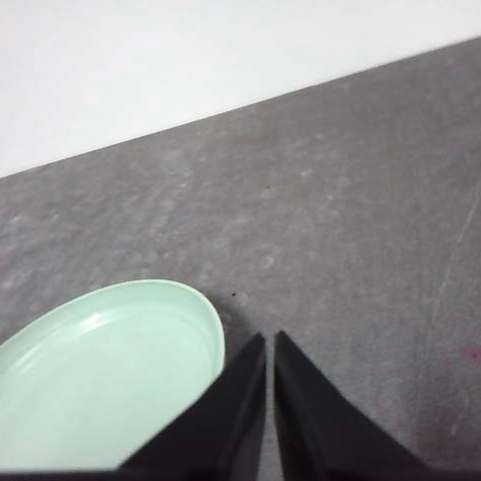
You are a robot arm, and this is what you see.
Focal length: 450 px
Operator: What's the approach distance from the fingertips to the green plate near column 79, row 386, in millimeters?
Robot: 150 millimeters in the pointing direction.
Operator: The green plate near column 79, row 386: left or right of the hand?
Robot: I'm going with left.
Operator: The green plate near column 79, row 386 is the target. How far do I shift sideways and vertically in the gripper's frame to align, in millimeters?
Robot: Move the gripper 129 millimeters left and 134 millimeters down.
